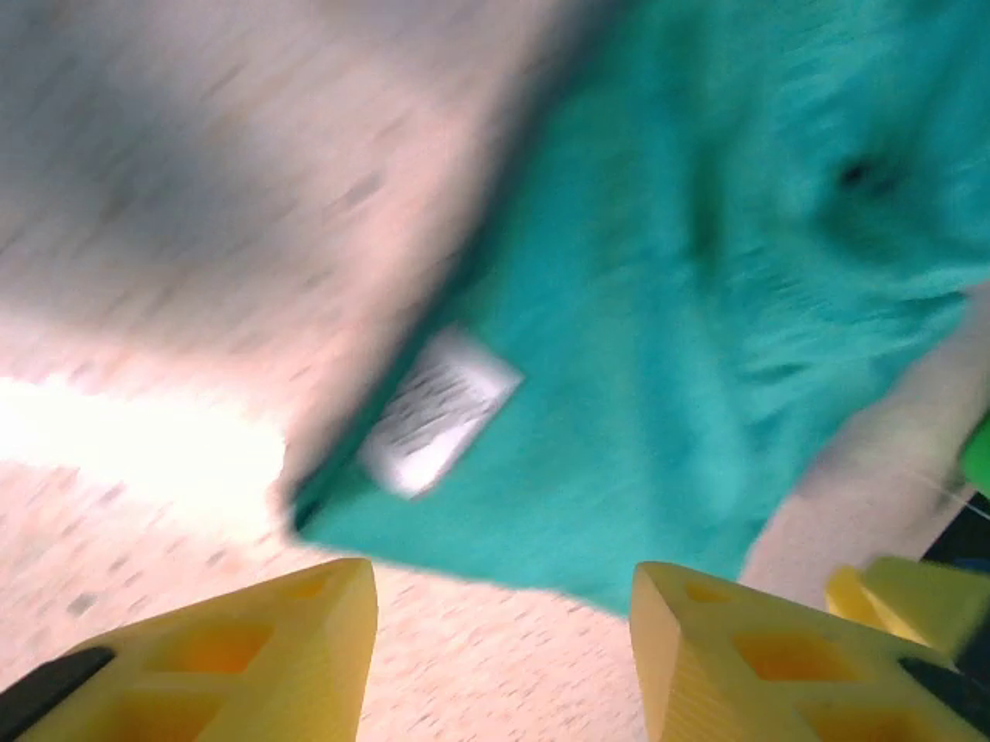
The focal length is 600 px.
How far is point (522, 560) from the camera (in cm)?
17.5
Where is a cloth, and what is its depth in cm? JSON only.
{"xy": [740, 228], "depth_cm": 14.9}
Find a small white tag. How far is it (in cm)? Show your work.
Position in the image: (458, 385)
Endpoints: (380, 482), (484, 349)
Span in the image = √((484 − 380)² + (482 − 349)²) = 169 px
True span ≈ 3.7 cm
Distance from the camera = focal length × true span ÷ span in the image = 600 × 3.7 ÷ 169 = 13.1 cm
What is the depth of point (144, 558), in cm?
12.8
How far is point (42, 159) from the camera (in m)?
0.087
